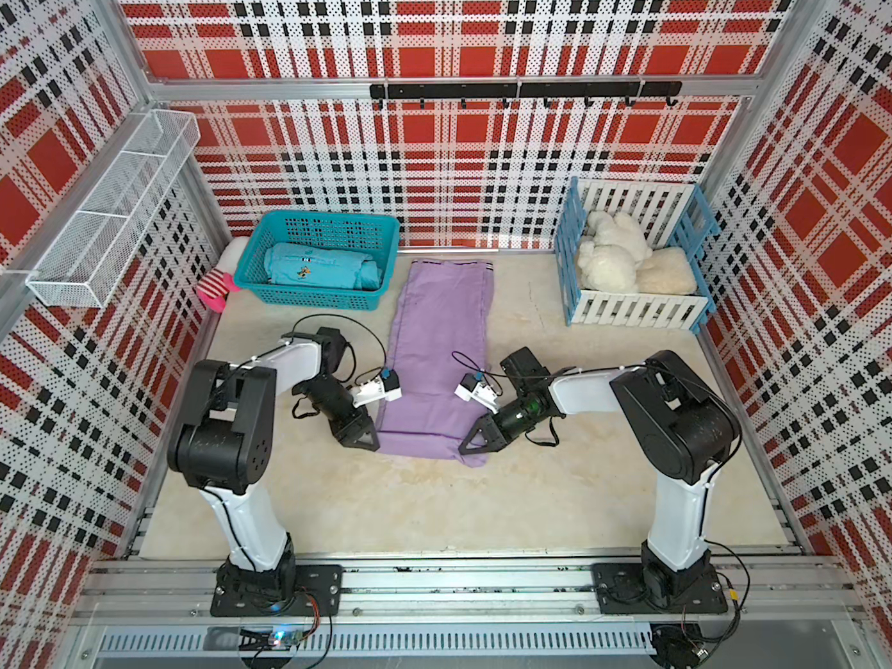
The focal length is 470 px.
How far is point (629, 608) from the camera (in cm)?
72.8
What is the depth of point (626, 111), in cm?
98.6
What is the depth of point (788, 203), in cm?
88.1
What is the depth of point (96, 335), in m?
0.80
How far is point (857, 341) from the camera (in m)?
0.74
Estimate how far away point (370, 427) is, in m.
0.83
